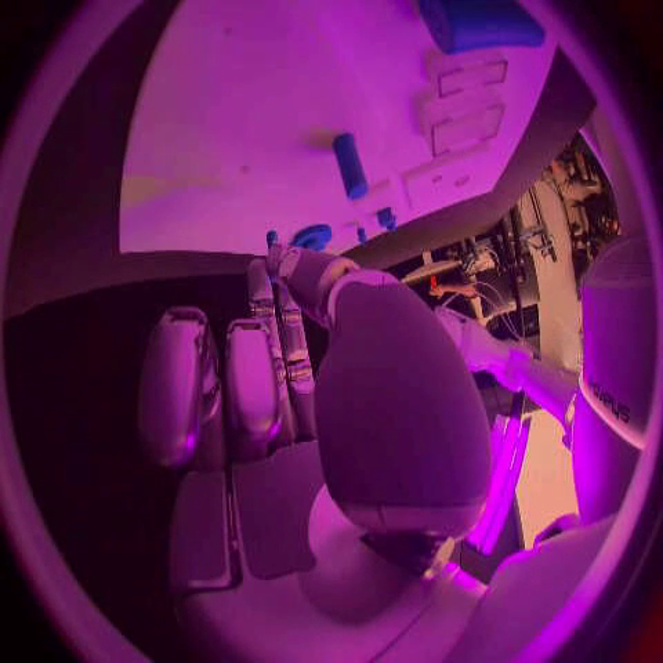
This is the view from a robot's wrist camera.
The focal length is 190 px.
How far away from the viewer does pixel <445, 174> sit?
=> 0.170 metres
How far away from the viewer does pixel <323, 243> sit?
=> 0.274 metres
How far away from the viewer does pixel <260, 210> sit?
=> 0.170 metres
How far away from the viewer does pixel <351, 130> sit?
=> 0.106 metres
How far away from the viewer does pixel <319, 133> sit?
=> 0.101 metres
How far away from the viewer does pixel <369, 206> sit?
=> 0.229 metres
